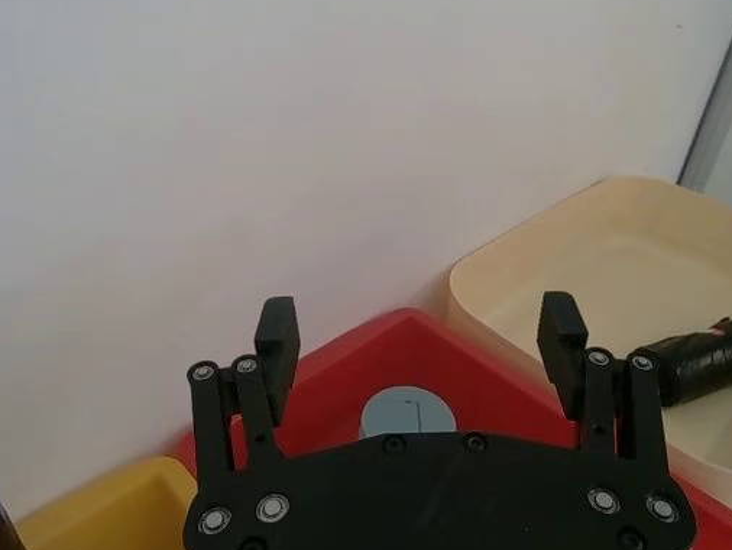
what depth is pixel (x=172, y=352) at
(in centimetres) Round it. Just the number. 26
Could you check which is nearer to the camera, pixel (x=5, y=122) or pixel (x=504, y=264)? pixel (x=5, y=122)
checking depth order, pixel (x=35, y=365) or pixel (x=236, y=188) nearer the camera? pixel (x=35, y=365)
